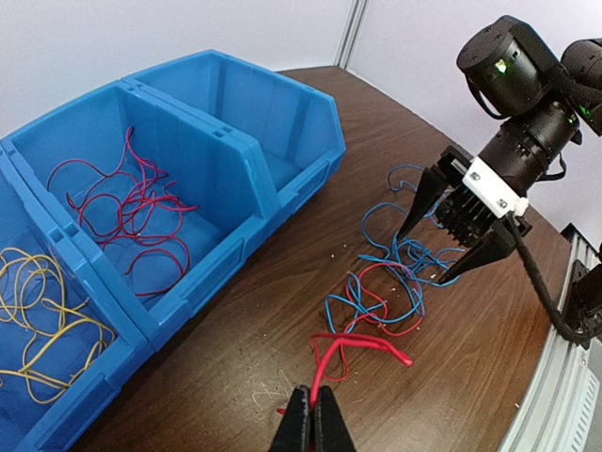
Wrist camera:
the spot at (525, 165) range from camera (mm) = 216
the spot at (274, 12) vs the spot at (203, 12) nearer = spot at (203, 12)
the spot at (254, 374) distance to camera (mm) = 242
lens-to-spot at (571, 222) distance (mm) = 525
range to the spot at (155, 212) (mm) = 317
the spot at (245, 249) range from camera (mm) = 267
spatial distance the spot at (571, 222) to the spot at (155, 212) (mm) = 765
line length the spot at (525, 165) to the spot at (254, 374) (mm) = 283
